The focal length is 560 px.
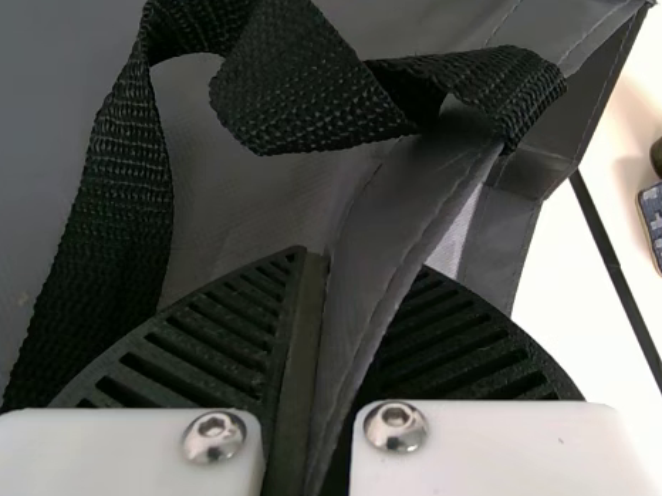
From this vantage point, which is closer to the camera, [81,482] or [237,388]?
[81,482]

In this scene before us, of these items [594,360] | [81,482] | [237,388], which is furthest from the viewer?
[594,360]

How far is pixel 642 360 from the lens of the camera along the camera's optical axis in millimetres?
459

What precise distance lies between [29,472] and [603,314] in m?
0.473

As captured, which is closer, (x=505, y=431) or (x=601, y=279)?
(x=505, y=431)

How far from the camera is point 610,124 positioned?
1.757 ft

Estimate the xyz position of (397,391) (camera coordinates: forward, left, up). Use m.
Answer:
(0.089, -0.011, -0.023)

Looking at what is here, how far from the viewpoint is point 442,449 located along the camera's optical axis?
0.233 feet

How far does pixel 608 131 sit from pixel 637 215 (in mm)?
90

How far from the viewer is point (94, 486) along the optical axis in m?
0.070

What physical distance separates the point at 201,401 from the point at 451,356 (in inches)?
1.63

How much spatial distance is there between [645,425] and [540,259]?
0.159m

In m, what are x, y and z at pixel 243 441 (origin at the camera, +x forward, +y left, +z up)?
(0.074, 0.011, -0.025)

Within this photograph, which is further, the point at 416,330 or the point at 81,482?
the point at 416,330

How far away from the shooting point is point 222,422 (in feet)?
0.250

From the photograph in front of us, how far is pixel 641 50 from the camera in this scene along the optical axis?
59.1 cm

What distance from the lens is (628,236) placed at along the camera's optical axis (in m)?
0.497

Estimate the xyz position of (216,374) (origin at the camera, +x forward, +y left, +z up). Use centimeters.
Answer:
(9.5, 1.9, -2.1)

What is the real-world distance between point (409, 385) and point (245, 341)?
30mm

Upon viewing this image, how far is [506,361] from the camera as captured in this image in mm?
92

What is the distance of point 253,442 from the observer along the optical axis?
74 mm

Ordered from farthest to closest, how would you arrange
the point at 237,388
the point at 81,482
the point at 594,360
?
1. the point at 594,360
2. the point at 237,388
3. the point at 81,482
